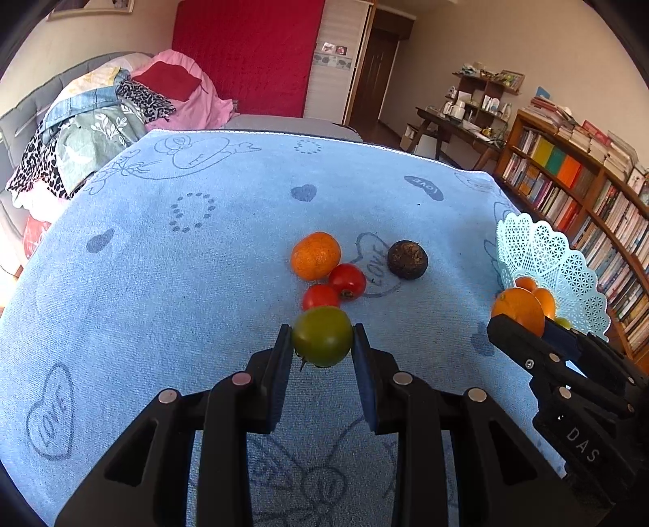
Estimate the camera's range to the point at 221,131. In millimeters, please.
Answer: It's roughly 392mm from the lens.
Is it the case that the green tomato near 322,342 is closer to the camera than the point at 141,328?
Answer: Yes
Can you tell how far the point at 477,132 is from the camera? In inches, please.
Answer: 57.2in.
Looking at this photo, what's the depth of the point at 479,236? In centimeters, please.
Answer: The camera is 30.3cm from the point at 479,236.
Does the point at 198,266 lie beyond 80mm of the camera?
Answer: Yes
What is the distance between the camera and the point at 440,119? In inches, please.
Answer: 70.5in from the camera.
